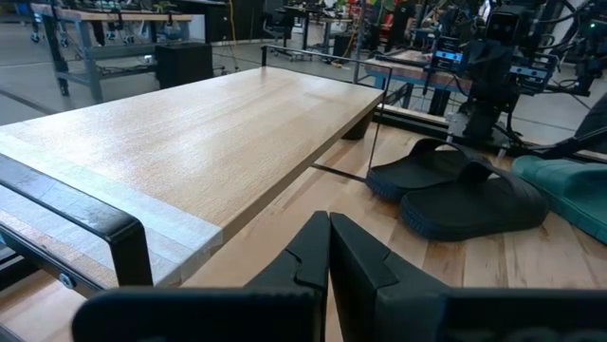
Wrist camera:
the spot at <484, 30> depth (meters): 0.502
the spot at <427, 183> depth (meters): 0.452
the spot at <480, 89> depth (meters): 0.628
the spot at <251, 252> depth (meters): 0.355
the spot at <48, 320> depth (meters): 0.249
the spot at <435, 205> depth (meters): 0.407
